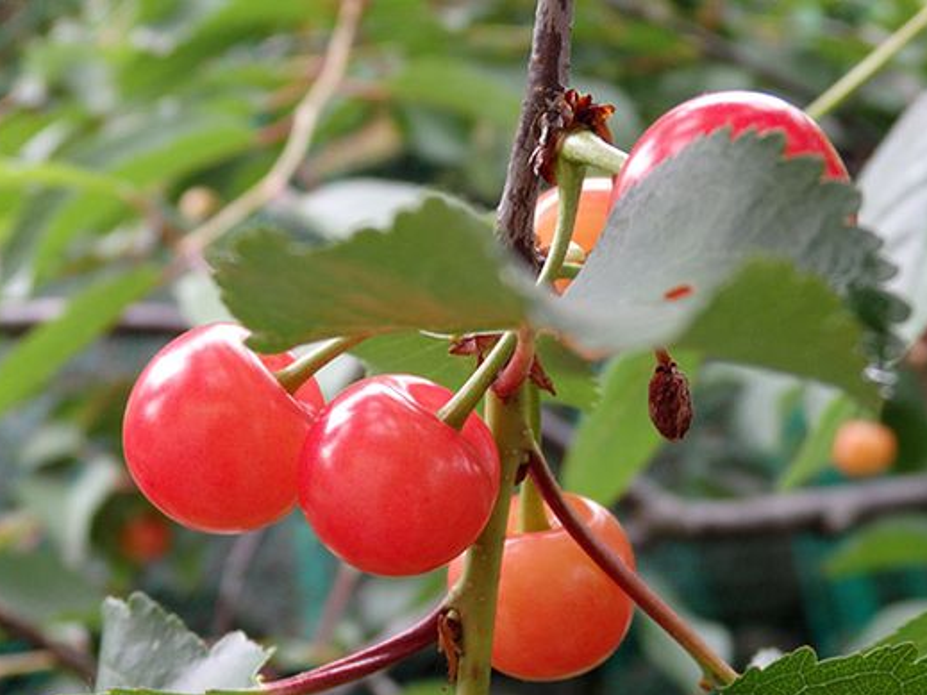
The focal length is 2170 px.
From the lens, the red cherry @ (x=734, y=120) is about 8.0 inches away.
